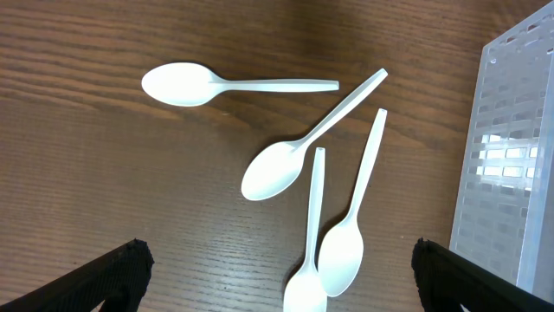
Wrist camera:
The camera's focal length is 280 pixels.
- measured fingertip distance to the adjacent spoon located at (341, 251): 0.17 meters
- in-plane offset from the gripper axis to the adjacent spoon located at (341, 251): right 0.06 meters and down 0.11 meters
